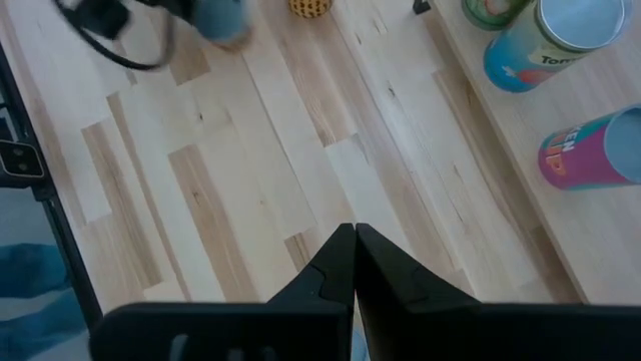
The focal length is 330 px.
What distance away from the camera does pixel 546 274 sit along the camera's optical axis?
36.9 cm

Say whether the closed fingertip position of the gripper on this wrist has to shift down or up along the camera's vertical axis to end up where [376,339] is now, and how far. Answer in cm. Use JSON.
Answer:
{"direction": "down", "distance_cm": 1.9}

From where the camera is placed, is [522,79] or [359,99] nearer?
[522,79]

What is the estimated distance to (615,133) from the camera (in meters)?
0.26

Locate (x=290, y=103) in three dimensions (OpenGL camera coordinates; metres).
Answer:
(-0.040, 0.097, -0.396)

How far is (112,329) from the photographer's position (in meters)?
0.04

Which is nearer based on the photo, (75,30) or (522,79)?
(522,79)

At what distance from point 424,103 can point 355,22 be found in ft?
0.43

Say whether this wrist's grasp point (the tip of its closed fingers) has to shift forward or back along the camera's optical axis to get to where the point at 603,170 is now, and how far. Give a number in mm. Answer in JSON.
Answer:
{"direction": "forward", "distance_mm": 152}

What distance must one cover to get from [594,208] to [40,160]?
629mm

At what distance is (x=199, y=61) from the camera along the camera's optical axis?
0.40 m

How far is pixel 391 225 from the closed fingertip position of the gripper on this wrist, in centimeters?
28.1

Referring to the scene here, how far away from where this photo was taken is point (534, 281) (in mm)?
369

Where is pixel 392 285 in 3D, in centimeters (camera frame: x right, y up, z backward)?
(1.4, -2.1, -6.6)

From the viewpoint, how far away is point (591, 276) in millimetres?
323

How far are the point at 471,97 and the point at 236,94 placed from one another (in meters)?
0.28

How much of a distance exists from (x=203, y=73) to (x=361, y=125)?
20.5cm

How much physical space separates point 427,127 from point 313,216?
17.0 cm

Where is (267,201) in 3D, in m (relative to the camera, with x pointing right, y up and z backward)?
(-0.066, -0.021, -0.388)

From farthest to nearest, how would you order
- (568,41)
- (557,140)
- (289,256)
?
(289,256)
(557,140)
(568,41)

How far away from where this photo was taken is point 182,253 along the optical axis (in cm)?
38.6

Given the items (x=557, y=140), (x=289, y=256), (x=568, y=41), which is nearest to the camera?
(x=568, y=41)

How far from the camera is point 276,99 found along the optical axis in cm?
39.7

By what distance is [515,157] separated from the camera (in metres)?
0.34

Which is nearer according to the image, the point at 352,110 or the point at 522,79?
the point at 522,79

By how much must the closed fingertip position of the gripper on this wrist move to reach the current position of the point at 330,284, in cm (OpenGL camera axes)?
(-0.9, -0.2, 4.3)

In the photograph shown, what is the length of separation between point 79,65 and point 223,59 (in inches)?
7.33
